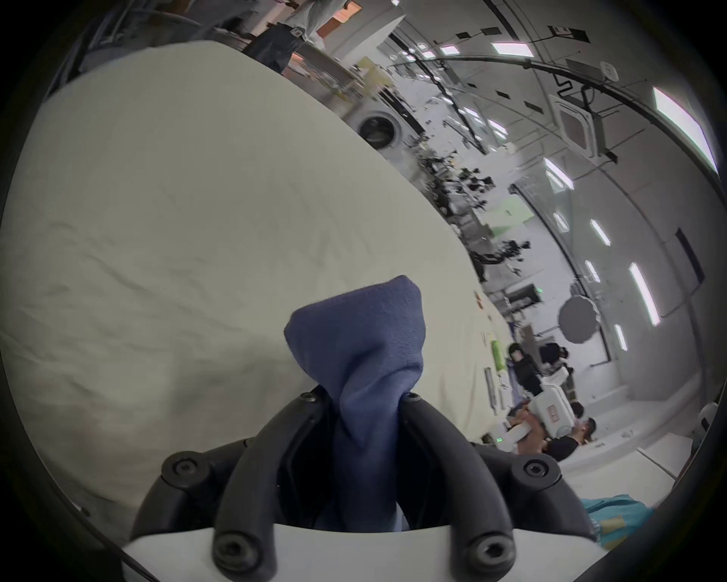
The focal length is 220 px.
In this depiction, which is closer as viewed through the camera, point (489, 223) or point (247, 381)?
point (247, 381)

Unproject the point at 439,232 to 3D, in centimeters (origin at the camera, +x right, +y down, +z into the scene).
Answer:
(36.3, -28.6, 97.4)

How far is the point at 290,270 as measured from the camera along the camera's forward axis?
0.868ft

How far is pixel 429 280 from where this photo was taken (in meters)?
0.606

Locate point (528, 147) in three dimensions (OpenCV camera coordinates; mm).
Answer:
(5364, -4686, 4568)

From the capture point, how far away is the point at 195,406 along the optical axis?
130 mm

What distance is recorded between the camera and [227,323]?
0.596 ft

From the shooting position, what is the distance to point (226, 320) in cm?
18.2

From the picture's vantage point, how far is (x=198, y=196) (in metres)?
0.192

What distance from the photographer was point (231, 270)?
0.203 metres

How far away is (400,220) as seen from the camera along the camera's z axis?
0.632 m

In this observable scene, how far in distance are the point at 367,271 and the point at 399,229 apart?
0.878ft

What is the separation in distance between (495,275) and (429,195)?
2578 mm

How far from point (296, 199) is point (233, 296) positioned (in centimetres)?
20.3

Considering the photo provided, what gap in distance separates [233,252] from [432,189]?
623.0 cm

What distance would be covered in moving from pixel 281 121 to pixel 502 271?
17.956ft

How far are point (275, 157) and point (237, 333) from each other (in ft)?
1.055

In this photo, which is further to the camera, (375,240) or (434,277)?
(434,277)

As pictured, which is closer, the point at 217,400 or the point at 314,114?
the point at 217,400

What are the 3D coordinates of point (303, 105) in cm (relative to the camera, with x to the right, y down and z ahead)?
(-20.2, -61.9, 52.1)

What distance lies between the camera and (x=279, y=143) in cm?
34.9

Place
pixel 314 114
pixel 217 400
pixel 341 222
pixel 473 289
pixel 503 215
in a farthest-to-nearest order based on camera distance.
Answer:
pixel 503 215 > pixel 473 289 > pixel 314 114 > pixel 341 222 > pixel 217 400

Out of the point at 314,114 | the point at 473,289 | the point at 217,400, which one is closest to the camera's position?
the point at 217,400
